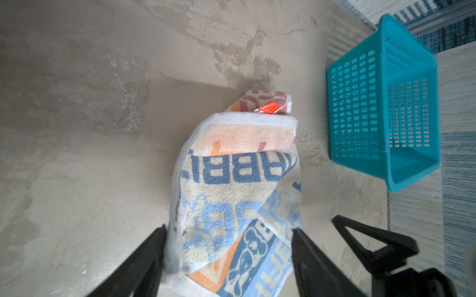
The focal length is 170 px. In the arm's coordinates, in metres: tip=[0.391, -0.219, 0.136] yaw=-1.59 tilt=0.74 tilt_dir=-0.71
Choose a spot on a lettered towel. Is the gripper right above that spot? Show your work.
Lettered towel: pixel (235, 206)
Where the gripper would land: (191, 210)
Offset right in the picture: about 0.047 m
Offset up in the picture: about -0.004 m
Picture right, in the arm's axes = (cos(yaw), sin(yaw)) = (cos(-1.59), sin(-1.59)) = (-0.019, -1.000)
Picture up, in the arm's axes = (-sin(yaw), cos(yaw)) = (1.000, -0.019)
Move = offset right * picture right + offset up * picture up = 0.047 * (-0.019, -1.000) + (-0.004) * (1.000, -0.019) = (-0.005, -0.047) m
Goal = tip + move = (0.391, -0.219) + (-0.005, -0.047) = (0.386, -0.266) m
Length of the move = sqrt((-0.005)^2 + (-0.047)^2) = 0.047 m
Lined up (within 0.02 m)? 0.047 >= 0.02, so no
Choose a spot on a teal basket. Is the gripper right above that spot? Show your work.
Teal basket: pixel (382, 83)
Where the gripper would land: (191, 210)
Offset right in the picture: about 0.273 m
Offset up in the picture: about 0.147 m
Picture right, in the arm's axes = (cos(yaw), sin(yaw)) = (cos(-1.59), sin(-1.59)) = (-0.019, -1.000)
Picture up, in the arm's axes = (-sin(yaw), cos(yaw)) = (1.000, -0.019)
Move = offset right * picture right + offset up * picture up = 0.273 * (-0.019, -1.000) + 0.147 * (1.000, -0.019) = (0.142, -0.276) m
Goal = tip + move = (0.391, -0.219) + (0.142, -0.276) = (0.533, -0.495) m
Length of the move = sqrt(0.142^2 + (-0.276)^2) = 0.310 m
Lined up (within 0.02 m)? 0.310 >= 0.02, so no
